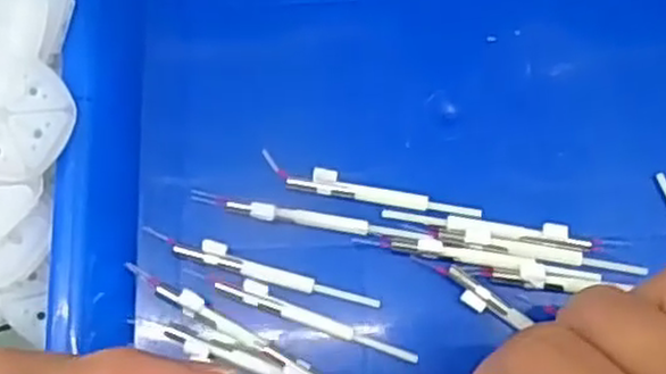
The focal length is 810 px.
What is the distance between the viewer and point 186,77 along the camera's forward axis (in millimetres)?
283

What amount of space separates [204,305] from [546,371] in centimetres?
11.4

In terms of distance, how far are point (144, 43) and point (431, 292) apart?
0.430 ft

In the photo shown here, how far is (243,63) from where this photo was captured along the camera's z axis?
285 mm

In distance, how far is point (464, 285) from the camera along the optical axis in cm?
25.7

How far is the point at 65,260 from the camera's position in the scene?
0.806 ft

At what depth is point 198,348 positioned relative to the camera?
0.255 metres

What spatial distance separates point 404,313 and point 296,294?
0.035 meters

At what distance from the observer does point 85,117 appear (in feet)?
0.844

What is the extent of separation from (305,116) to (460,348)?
0.094m

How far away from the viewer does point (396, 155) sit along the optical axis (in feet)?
0.893

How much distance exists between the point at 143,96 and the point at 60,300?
7.8cm

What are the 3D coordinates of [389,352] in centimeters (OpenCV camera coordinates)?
(1.8, 5.3, 25.6)

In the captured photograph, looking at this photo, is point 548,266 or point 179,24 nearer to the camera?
point 548,266

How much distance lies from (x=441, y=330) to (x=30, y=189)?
13.5 centimetres

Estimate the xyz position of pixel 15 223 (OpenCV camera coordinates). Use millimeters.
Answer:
(-97, 11, 250)

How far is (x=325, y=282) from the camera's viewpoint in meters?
0.261

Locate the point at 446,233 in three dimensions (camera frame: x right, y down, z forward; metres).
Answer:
(0.037, 0.015, 0.260)

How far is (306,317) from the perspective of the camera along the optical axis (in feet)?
0.844
